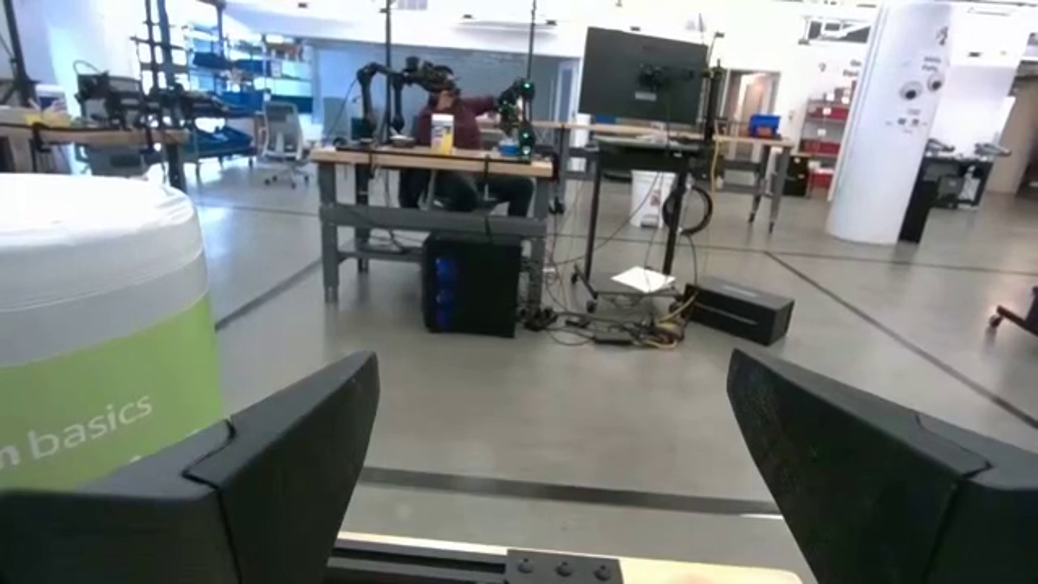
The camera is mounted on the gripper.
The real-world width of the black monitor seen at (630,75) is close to two hundred ninety-nine millimetres.
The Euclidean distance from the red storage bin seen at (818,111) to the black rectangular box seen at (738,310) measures two thousand eight hundred eighty-eight millimetres.
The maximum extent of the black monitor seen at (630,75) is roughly four hundred seventy-three millimetres.
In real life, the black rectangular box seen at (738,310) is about three hundred ninety millimetres long.
